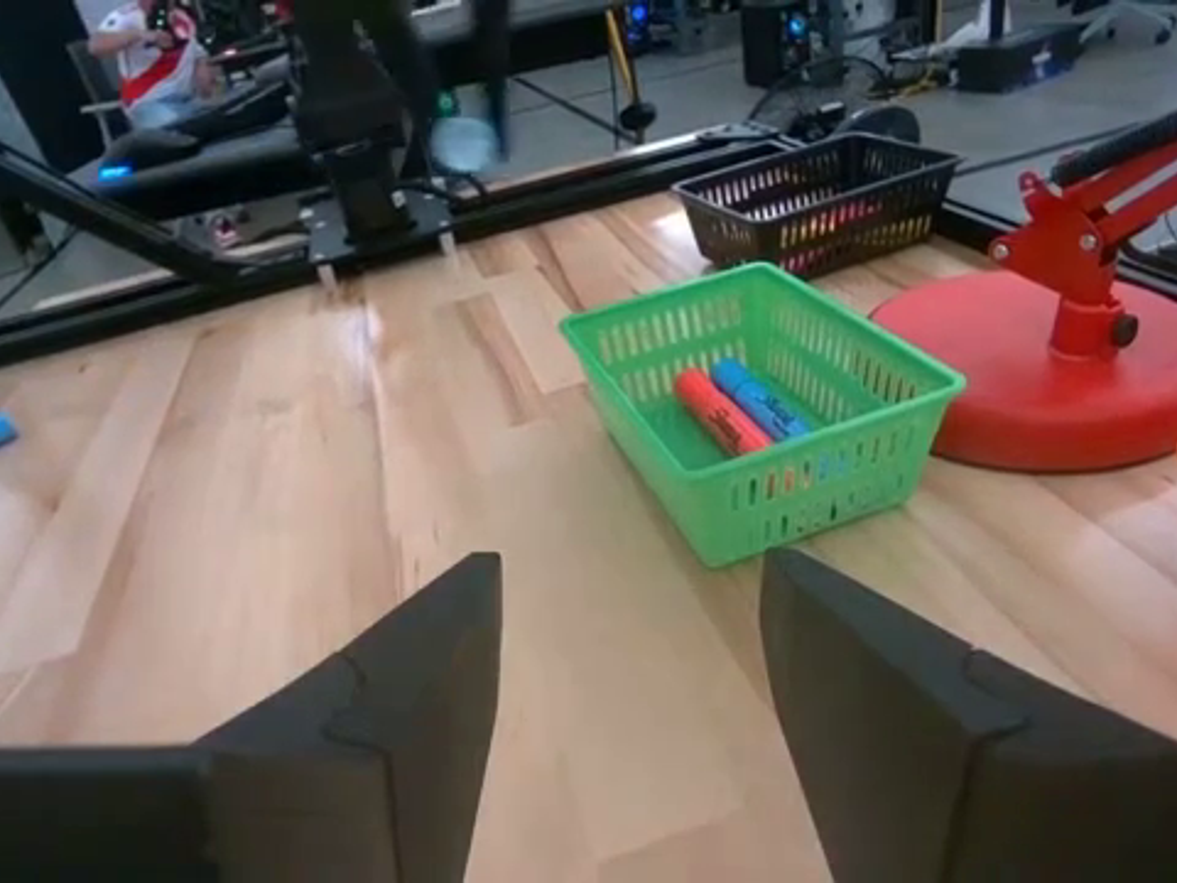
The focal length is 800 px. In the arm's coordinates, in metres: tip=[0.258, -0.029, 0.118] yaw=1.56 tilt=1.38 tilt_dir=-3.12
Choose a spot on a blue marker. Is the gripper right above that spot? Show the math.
Blue marker: pixel (746, 391)
Where the gripper would land: below the picture
Offset right in the picture: about 0.058 m
Offset up in the picture: about 0.252 m
Picture right, in the arm's axes = (cos(yaw), sin(yaw)) = (cos(1.56), sin(1.56)) = (0.011, 1.000)
Picture up, in the arm's axes = (-sin(yaw), cos(yaw)) = (-1.000, 0.011)
Move = offset right * picture right + offset up * picture up = 0.058 * (0.011, 1.000) + 0.252 * (-1.000, 0.011) = (-0.251, 0.061) m
Goal = tip + move = (0.258, -0.029) + (-0.251, 0.061) = (0.007, 0.032) m
Length of the move = sqrt((-0.251)^2 + 0.061^2) = 0.258 m
Lined up (within 0.02 m)? 0.258 >= 0.02, so no
